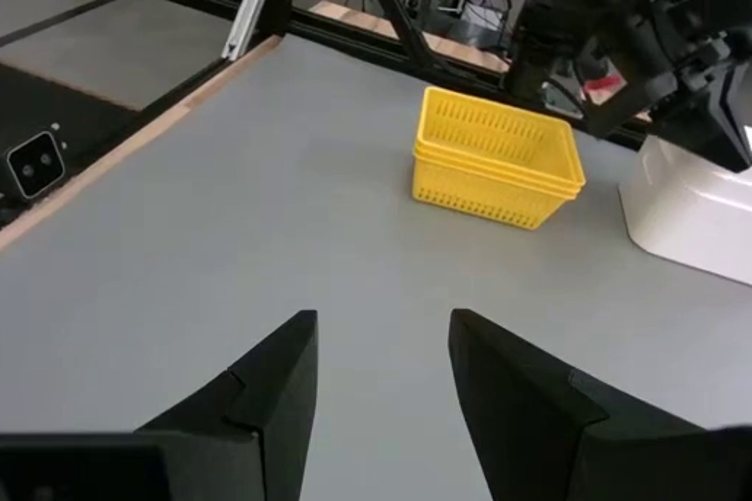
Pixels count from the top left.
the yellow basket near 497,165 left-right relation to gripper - right
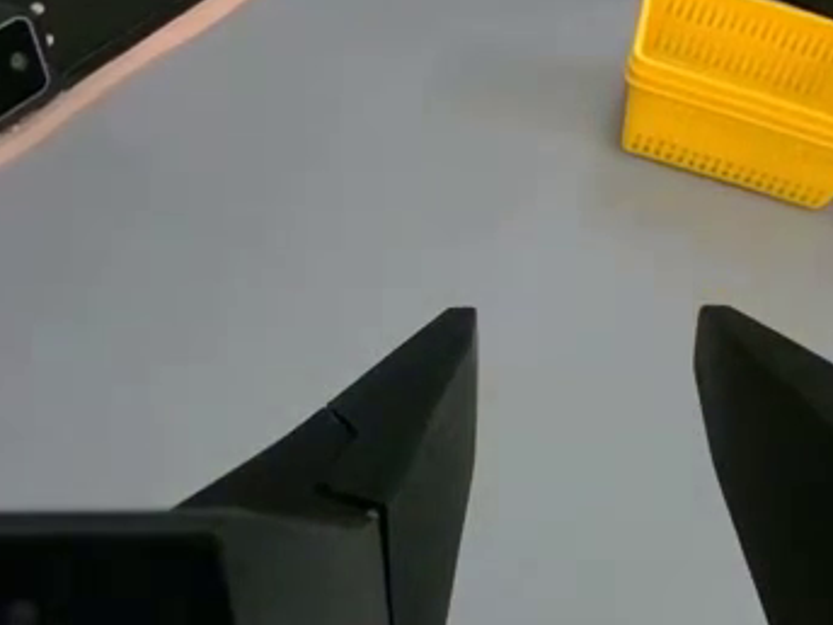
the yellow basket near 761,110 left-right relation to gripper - right
